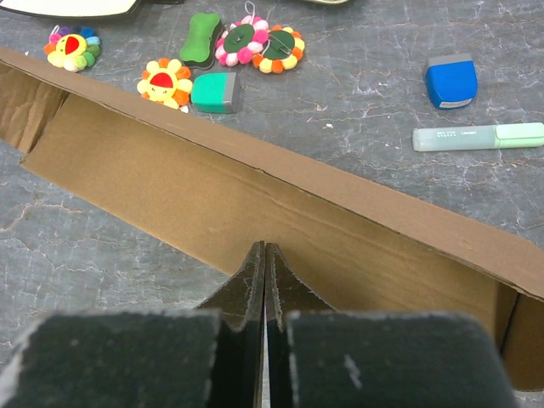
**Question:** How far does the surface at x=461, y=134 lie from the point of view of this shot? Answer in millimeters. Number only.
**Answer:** 320

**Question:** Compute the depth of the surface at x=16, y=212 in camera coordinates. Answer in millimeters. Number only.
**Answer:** 400

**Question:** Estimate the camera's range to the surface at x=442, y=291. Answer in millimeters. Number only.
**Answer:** 132

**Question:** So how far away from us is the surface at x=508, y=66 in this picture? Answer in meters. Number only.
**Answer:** 0.347

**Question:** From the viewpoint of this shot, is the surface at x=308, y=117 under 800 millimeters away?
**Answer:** yes

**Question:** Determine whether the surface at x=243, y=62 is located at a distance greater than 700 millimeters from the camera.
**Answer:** no

